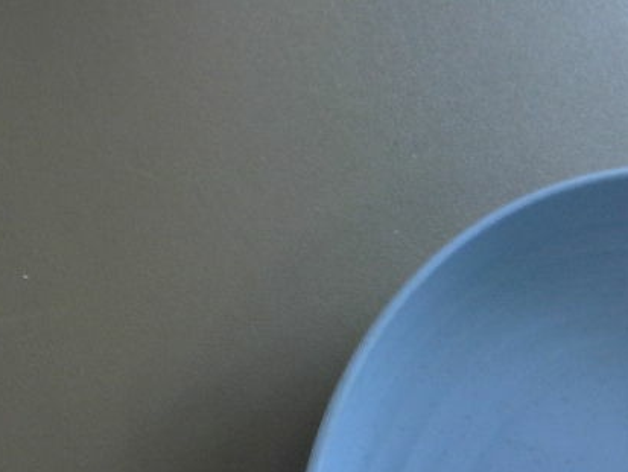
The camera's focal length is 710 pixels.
**Question:** please estimate depth for pixel <253, 399>
Report lengths in inches. Answer in JSON.
**Answer:** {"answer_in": 6.6}

**Question:** please estimate depth for pixel <330, 28>
Report lengths in inches. Answer in JSON.
**Answer:** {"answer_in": 7.9}

**Question:** please estimate depth for pixel <116, 79>
Report lengths in inches. Answer in JSON.
**Answer:** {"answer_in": 7.0}

